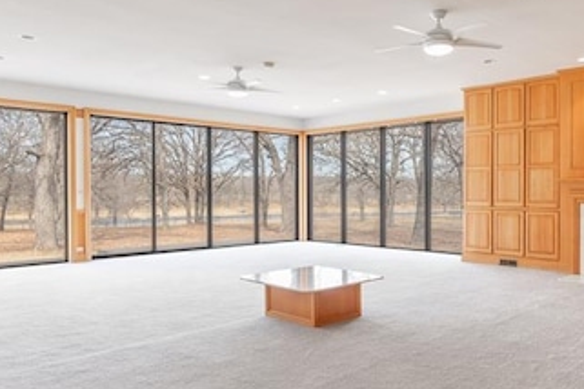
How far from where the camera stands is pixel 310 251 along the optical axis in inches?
411

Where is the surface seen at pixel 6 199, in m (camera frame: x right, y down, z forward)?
(-5.01, 0.07, 10.26)

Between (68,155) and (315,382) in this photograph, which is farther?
(68,155)

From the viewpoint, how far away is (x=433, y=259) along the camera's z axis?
29.3ft

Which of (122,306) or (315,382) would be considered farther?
(122,306)

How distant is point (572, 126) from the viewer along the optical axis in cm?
691

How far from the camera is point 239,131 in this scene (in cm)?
1203

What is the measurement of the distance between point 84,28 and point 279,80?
10.3ft

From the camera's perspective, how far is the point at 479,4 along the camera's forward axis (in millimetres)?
4482

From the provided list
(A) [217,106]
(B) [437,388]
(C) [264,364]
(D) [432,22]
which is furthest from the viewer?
(A) [217,106]

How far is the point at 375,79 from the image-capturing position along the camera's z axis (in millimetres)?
7989

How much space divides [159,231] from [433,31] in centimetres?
840

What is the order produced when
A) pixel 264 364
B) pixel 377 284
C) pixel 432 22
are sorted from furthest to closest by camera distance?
pixel 377 284 → pixel 432 22 → pixel 264 364

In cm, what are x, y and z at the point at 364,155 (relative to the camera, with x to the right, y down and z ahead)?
(169, -88, 1152)

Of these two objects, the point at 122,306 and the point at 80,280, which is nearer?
the point at 122,306

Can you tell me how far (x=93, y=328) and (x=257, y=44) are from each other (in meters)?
3.48

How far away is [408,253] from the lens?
980 cm

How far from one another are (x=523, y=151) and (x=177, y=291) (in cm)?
545

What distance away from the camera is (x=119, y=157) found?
1111 centimetres

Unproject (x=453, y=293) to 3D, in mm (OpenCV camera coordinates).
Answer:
(1940, 1175, 5947)

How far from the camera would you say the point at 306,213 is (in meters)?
12.5

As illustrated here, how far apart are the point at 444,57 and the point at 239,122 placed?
5992 millimetres

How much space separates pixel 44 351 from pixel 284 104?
7.19m
